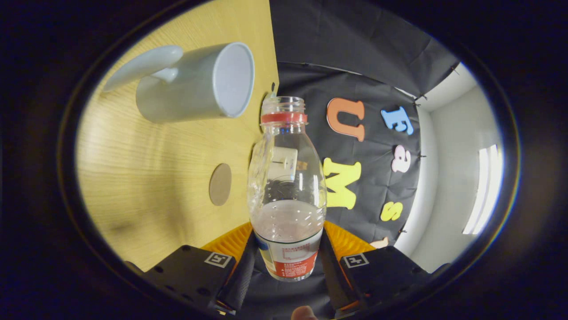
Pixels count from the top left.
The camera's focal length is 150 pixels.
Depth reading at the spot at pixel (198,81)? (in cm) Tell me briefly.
About 6.3 centimeters from the camera.
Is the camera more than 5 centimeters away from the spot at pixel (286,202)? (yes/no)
yes
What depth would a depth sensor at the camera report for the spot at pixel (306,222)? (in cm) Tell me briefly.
Looks like 9.5 centimeters.
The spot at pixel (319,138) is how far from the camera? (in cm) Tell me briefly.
That's 88.0 centimeters.
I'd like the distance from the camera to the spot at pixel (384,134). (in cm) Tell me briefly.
Roughly 97.0 centimeters.
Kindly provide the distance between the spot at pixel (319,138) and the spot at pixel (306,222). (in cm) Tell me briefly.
84.2 centimeters or so.
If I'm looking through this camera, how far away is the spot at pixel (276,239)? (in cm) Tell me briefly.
It's 9.4 centimeters away.
